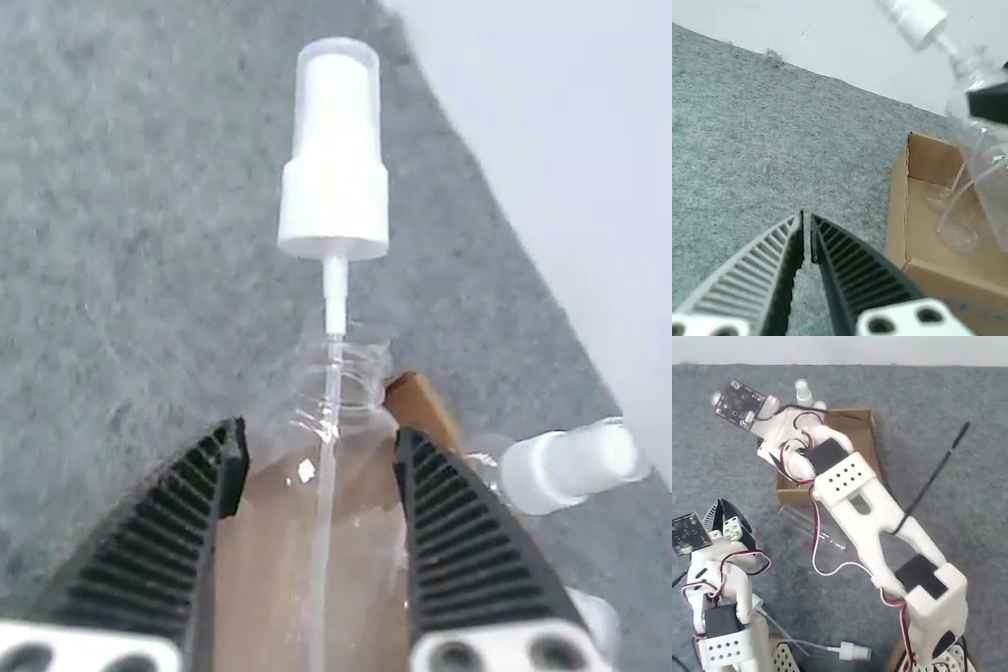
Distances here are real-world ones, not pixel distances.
how far away is point (86, 29) from point (113, 272)
Tell me briefly.

Best guess: 13.5 centimeters.

Quick one: depth of point (286, 271)? Tell me briefly.

About 31.9 centimeters from the camera.

In this photo, does point (113, 272) lie less than 40 centimeters from the point the shot was taken from?

Yes.

Depth check: which is nearer the camera, point (86, 29) or point (157, 442)? Tell me briefly.

Point (157, 442).

Nearer to camera: point (476, 558), or point (10, 213)? Tell me briefly.

Going with point (476, 558).

